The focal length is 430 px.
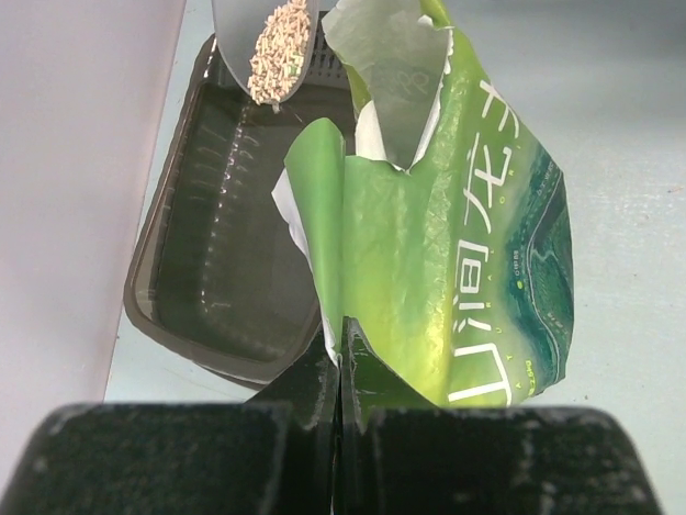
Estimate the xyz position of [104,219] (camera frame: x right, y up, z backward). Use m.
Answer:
(-0.307, 0.049, -0.552)

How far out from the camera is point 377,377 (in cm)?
9.0

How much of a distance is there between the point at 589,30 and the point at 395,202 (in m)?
0.322

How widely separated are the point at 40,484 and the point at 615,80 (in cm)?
43.8

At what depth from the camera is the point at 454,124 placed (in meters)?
0.187

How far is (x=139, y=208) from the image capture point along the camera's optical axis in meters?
0.594

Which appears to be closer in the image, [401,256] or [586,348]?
[401,256]

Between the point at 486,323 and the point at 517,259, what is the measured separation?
0.173ft

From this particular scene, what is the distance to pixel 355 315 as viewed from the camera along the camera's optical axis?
155 millimetres

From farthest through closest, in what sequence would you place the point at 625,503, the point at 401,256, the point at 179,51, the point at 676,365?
1. the point at 179,51
2. the point at 676,365
3. the point at 401,256
4. the point at 625,503

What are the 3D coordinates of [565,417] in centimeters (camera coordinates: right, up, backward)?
(1.8, -1.3, -3.4)

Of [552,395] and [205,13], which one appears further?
[205,13]

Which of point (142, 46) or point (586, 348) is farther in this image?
point (142, 46)

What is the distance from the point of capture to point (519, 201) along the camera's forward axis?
0.793 ft

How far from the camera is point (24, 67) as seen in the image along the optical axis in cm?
44.9

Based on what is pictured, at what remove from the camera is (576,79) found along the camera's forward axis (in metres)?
0.366

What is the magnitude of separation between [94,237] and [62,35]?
9.10 inches

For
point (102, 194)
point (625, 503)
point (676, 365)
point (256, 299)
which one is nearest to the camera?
point (625, 503)

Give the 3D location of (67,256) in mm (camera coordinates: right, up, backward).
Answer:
(-334, 1, -517)

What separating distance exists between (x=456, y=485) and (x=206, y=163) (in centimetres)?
49.3

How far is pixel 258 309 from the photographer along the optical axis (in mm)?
473

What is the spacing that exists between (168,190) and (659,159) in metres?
0.441

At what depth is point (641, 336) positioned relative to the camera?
0.324 m
